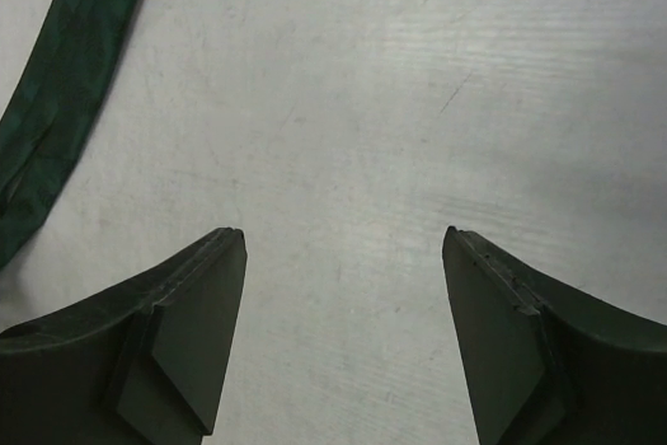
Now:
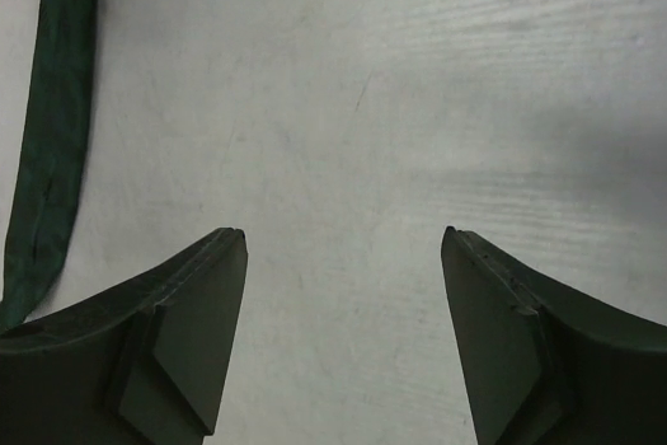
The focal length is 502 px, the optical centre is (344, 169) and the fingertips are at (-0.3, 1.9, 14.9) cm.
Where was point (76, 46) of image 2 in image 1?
out of view
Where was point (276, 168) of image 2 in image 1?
[336, 155]
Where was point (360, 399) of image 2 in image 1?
[382, 397]
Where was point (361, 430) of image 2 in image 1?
[375, 428]
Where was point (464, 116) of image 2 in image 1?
[560, 134]
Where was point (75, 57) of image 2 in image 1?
[116, 2]
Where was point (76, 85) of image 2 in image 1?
[108, 33]
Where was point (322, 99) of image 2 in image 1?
[405, 94]
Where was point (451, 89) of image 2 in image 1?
[553, 107]
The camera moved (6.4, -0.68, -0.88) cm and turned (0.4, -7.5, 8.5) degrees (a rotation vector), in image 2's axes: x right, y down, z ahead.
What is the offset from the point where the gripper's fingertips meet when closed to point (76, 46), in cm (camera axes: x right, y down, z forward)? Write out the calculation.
In image 1: out of view, so can't triangulate
Estimated depth ≈ 31.9 cm
Right of the camera ≈ -17.2 cm
Down from the camera ≈ -7.9 cm
From the fingertips = (right, down, depth) - fingertips = (-17.2, -7.9, 31.9) - (-0.3, 1.9, 14.9) = (-16.9, -9.8, 17.0) cm
If I closed now, would that point be between the fingertips? no
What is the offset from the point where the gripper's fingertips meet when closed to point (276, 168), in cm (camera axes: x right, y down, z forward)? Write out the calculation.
In image 1: (336, 155)
Lens distortion: small
Corrected for the turn = (336, 155) rotated by (-0.4, 7.5, -8.5) degrees = (400, 155)
Shift in x = 400 - 276 = 124 px
Pixels from centre = 400 - 344 = 56 px
Depth = (focal length · move right - pixels from centre · move ahead) / shift = (502 · 6.4 - 56 · (-0.88)) / 124 = (3212.8 - (-49.28)) / 124 = 3262.08 / 124 = 26.3 cm
Right of the camera = (x - centre x) · depth / focal length = (276 - 344) · 26.3 / 502 = -3.6 cm
Down from the camera = (y - centre y) · depth / focal length = (168 - 169) · 26.3 / 502 = -0.1 cm
From the fingertips = (right, down, depth) - fingertips = (-3.6, -0.1, 26.3) - (-0.3, 1.9, 14.9) = (-3.3, -2.0, 11.4) cm
If I closed now, would that point be between the fingertips? no
